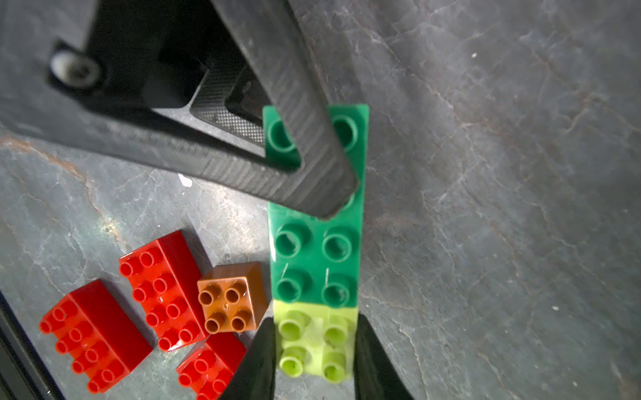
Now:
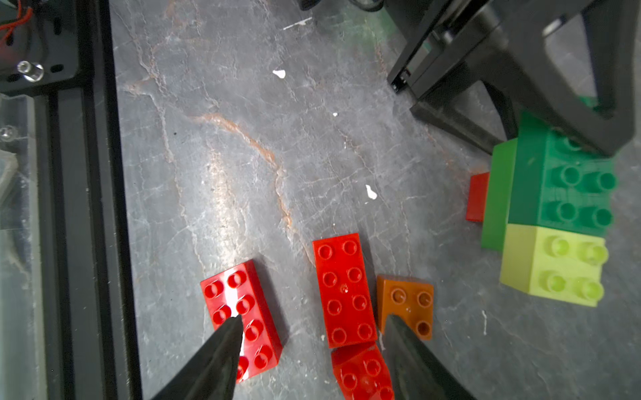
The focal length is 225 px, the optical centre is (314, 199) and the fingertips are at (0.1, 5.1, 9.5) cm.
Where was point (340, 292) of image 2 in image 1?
[157, 302]
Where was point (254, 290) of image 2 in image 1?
[88, 315]
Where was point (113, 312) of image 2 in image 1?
[13, 346]
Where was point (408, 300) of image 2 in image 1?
[221, 298]
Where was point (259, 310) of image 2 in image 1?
[99, 331]
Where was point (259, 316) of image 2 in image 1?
[101, 336]
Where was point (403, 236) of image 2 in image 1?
[231, 220]
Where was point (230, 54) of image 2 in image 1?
out of view
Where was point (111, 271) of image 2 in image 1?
out of view
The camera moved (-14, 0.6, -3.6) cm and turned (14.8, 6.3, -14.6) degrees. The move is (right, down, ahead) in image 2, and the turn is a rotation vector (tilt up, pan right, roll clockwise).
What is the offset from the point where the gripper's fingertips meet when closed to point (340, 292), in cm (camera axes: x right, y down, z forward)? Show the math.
Match in image 1: (157, 302)
Lens distortion: small
Corrected for the turn = (157, 302) rotated by (-14.8, -6.3, 14.6) degrees = (51, 337)
Shift in x = 51 - 340 = -289 px
Pixels from centre = 51 - 314 = -263 px
Depth = (focal length × move right - pixels from centre × move ahead) / shift = (225 × (-14) - (-263) × (-3.6)) / (-289) = (-3150 - 946.8) / (-289) = -4096.8 / (-289) = 14.2 cm
Right of the camera ≈ 1.6 cm
Down from the camera ≈ 5.4 cm
Offset = (right, down, depth) - fingertips = (1.6, 5.4, 14.2) - (0.1, 5.1, 9.5) = (1.5, 0.3, 4.7) cm
If I closed now, would that point be between the fingertips? no
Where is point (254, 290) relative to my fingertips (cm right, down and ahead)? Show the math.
Match in image 1: (88, 315)
Lens distortion: small
Corrected for the turn = (88, 315) rotated by (-14.8, -6.3, 14.6) degrees = (-55, 336)
Shift in x = -55 - 254 = -309 px
Pixels from centre = -55 - 314 = -369 px
Depth = (focal length × move right - pixels from centre × move ahead) / shift = (225 × (-14) - (-369) × (-3.6)) / (-309) = (-3150 - 1328.4) / (-309) = -4478.4 / (-309) = 14.5 cm
Right of the camera ≈ -3.9 cm
Down from the camera ≈ 5.5 cm
Offset = (right, down, depth) - fingertips = (-3.9, 5.5, 14.5) - (0.1, 5.1, 9.5) = (-4.0, 0.4, 5.0) cm
If I closed now, would that point be between the fingertips? no
